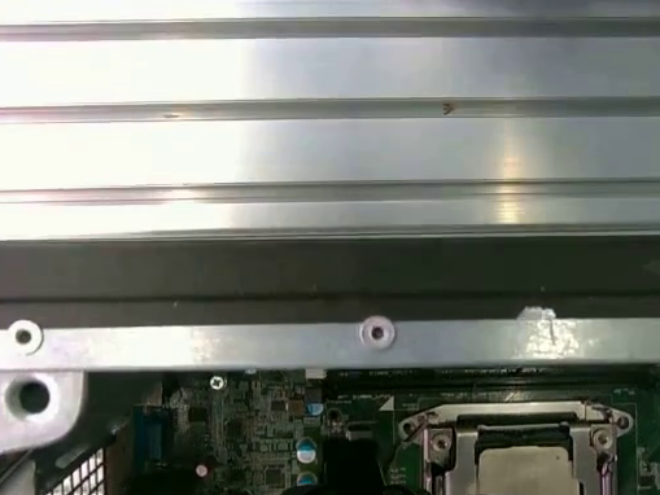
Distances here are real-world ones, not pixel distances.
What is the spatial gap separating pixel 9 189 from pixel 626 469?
0.311 m

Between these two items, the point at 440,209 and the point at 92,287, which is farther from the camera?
the point at 440,209

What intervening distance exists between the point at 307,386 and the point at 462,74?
0.165 meters

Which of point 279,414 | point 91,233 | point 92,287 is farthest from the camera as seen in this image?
point 91,233

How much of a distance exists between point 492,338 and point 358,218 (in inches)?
7.17

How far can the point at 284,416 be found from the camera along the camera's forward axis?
0.218m

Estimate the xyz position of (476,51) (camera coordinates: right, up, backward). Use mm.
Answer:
(71, 96, -254)

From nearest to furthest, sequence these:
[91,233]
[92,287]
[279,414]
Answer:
[92,287] → [279,414] → [91,233]

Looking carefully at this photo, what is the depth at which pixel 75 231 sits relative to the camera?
242mm

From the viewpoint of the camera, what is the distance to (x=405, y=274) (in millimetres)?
73

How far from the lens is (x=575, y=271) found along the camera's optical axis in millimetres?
74

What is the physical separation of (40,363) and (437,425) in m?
0.181

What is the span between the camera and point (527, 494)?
0.214 metres

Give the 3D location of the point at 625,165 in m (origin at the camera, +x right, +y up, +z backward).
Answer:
(0.148, 0.041, -0.261)

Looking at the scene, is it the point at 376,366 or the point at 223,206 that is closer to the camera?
the point at 376,366

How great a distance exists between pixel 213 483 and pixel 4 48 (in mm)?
224

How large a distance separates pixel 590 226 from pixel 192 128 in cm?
20.2

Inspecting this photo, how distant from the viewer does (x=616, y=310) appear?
0.075 m

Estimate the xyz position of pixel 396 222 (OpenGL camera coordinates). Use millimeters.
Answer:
(32, 12, -255)

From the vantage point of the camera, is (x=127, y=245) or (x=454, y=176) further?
(x=454, y=176)

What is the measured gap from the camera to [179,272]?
7.1 cm

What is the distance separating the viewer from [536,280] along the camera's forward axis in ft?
0.240

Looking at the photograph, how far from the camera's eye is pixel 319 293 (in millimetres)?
72
